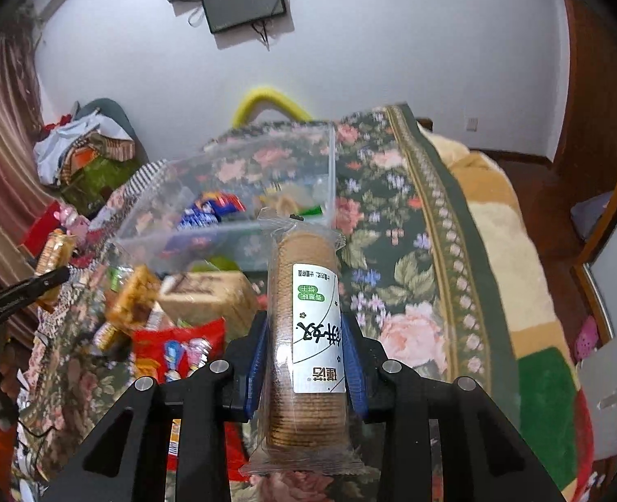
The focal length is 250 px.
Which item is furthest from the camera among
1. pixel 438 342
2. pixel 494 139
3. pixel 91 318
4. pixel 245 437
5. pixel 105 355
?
pixel 494 139

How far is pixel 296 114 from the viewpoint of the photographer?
1280 millimetres

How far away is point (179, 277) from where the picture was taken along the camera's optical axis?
0.203 metres

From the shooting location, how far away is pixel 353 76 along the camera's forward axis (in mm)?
1107

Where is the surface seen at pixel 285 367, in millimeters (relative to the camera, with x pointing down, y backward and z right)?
(44, -89, -9)

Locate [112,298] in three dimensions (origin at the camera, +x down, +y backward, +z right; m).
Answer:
(0.056, -0.234, -0.237)

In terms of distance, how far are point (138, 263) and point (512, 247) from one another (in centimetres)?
45.4

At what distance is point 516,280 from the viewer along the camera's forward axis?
18.8 cm

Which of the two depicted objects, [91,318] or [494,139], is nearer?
[91,318]

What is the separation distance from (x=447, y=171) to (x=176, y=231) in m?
0.347

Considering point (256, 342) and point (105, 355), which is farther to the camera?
point (105, 355)

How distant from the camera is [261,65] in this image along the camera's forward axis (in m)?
1.064

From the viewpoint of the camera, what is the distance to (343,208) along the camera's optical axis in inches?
11.67

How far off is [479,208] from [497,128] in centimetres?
163.9

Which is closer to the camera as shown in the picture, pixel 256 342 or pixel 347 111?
pixel 256 342

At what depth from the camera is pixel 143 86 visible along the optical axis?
3.458 feet

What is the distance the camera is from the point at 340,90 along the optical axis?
3.856 ft

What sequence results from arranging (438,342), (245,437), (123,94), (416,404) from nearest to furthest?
(416,404) → (245,437) → (438,342) → (123,94)

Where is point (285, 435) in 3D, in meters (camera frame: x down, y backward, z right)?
(0.068, -0.074, -0.008)

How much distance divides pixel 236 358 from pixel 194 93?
157.2 cm

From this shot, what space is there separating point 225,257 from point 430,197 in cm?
24.1

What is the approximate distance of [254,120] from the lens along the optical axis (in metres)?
1.306

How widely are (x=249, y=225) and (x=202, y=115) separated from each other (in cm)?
145.2
